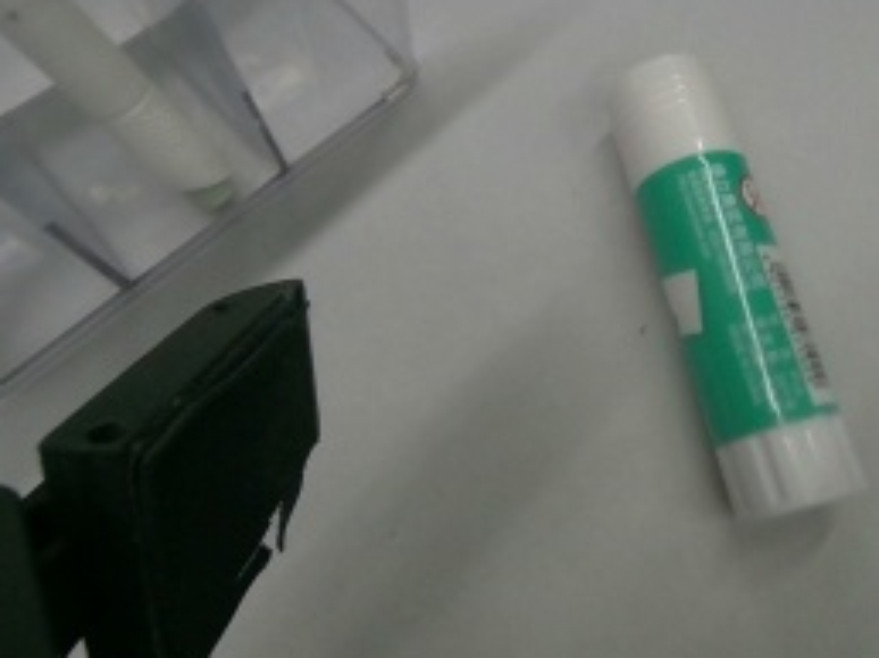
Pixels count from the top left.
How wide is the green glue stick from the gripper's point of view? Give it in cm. 2.3 centimeters
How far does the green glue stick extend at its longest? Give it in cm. 9.8 centimeters
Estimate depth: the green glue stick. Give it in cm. 13.6 centimeters
